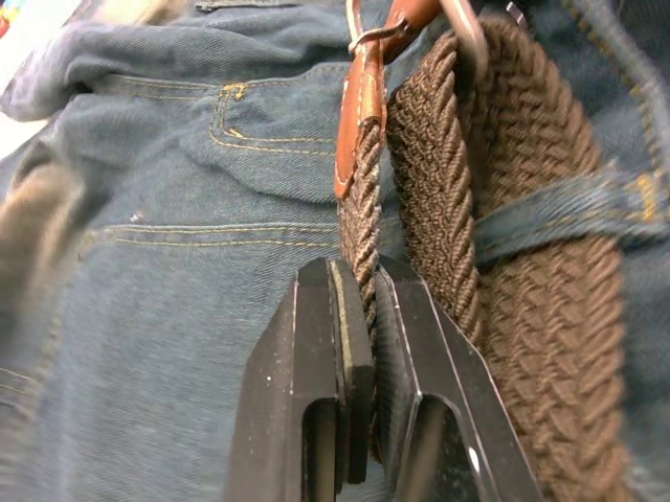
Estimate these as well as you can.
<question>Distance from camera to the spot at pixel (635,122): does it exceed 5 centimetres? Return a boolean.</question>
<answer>True</answer>
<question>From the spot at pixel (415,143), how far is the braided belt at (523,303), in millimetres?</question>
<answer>43 millimetres</answer>
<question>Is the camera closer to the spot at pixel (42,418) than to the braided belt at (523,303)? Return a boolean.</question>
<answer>False</answer>
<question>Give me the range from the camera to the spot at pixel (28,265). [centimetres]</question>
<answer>20.1 centimetres</answer>
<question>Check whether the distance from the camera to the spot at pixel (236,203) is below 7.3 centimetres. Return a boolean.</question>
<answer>False</answer>
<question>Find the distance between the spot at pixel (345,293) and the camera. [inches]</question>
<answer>2.9 inches</answer>
